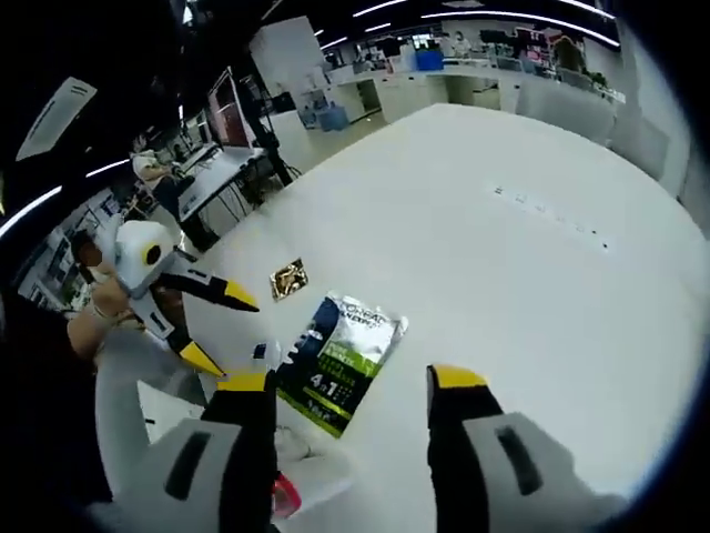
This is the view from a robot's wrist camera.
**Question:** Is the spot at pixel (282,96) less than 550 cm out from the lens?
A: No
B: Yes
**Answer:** B

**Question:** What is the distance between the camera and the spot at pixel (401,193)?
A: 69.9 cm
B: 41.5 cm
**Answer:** B

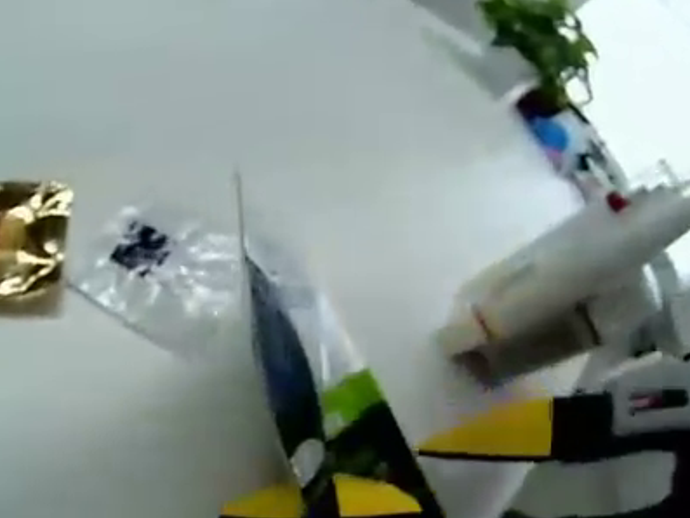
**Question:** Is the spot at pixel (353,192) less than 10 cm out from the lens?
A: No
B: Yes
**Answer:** A

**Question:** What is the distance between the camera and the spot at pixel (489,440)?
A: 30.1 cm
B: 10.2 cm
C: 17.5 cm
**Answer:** B

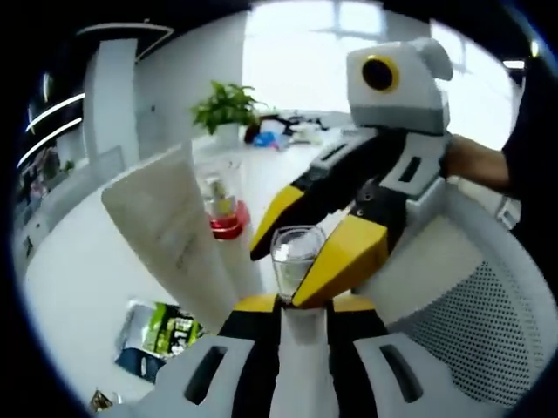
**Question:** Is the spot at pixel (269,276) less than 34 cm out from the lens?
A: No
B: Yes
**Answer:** B

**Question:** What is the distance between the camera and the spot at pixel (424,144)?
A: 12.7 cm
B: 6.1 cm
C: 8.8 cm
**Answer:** C

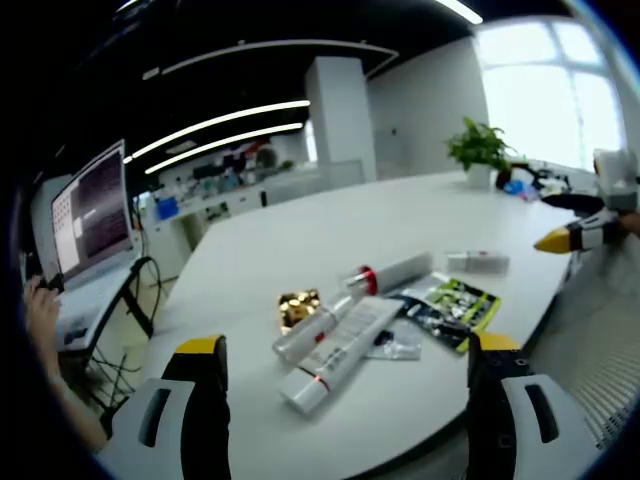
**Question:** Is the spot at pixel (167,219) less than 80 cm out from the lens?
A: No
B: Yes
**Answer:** A

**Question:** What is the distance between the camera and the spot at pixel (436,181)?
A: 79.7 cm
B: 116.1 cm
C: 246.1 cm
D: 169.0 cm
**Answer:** B

